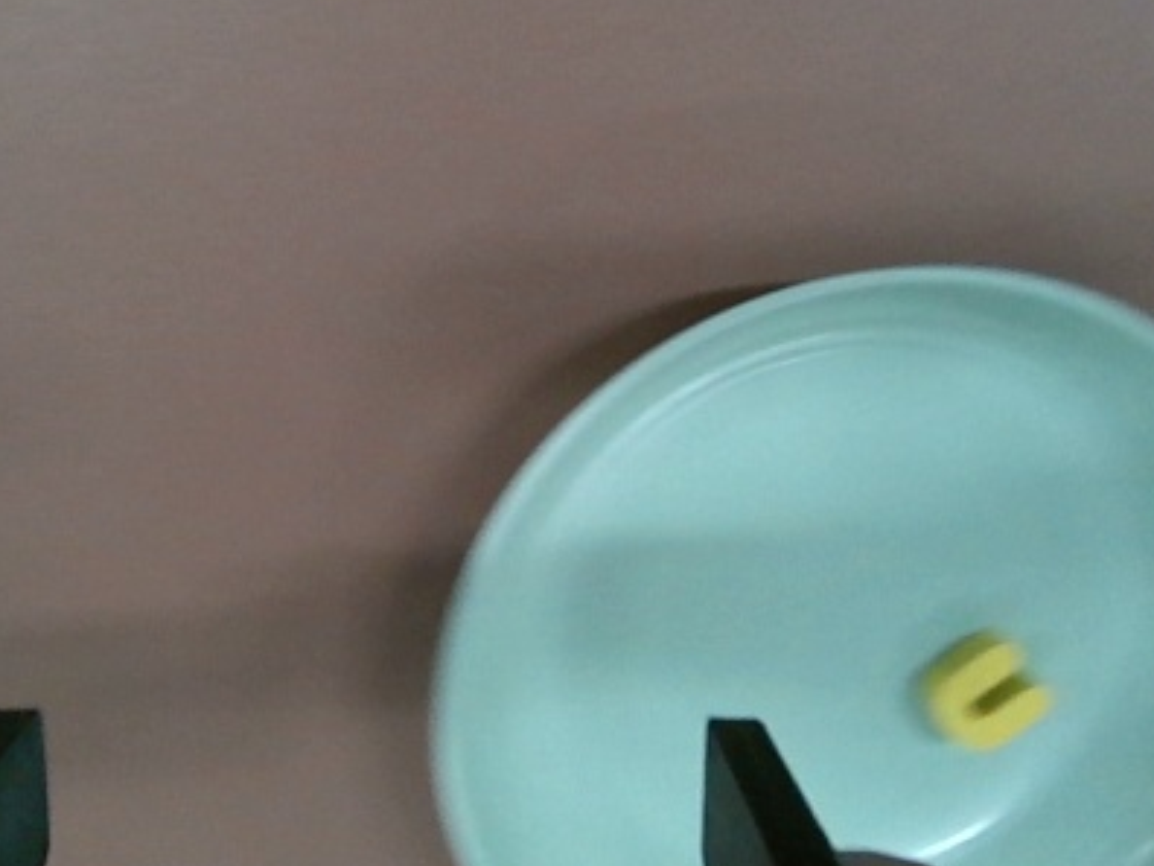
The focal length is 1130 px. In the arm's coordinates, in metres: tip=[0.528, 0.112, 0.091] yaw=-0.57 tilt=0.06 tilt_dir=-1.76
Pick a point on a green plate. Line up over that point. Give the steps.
Green plate: at (1149, 386)
Spot straight below the gripper: (397, 519)
Offset right in the image ≈ 0.163 m
Offset up in the image ≈ 0.032 m
Image right, in the arm's axes = (cos(yaw), sin(yaw)) = (cos(-0.57), sin(-0.57)) = (0.842, -0.540)
Image up, in the arm's axes = (-sin(yaw), cos(yaw)) = (0.540, 0.842)
Move = offset right × image right + offset up × image up = 0.163 × (0.842, -0.540) + 0.032 × (0.540, 0.842) = (0.155, -0.061) m
Goal = tip + move = (0.528, 0.112) + (0.155, -0.061) = (0.683, 0.051) m
Distance to move = √(0.155² + (-0.061)²) = 0.167 m
Already lined up (within 0.02 m)? 0.167 ≥ 0.02, so no
